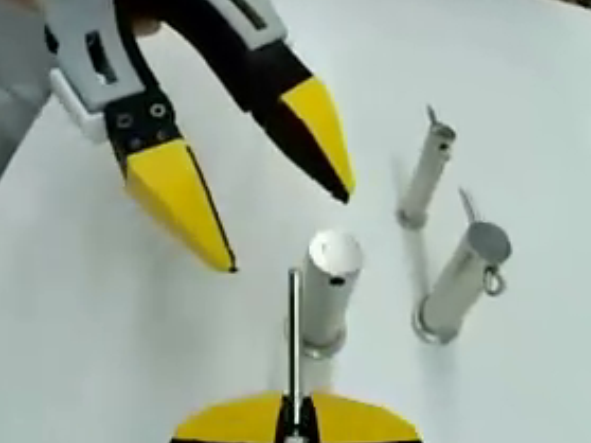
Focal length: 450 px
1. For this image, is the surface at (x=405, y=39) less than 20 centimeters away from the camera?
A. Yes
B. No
B
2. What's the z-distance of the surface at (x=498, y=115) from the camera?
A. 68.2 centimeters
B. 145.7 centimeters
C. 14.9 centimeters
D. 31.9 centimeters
D
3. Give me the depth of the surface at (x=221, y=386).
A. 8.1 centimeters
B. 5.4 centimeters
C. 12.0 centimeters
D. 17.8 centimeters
D
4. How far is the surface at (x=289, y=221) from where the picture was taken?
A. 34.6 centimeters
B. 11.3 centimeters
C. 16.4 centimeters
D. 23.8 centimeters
D
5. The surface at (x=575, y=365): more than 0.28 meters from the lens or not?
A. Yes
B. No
B
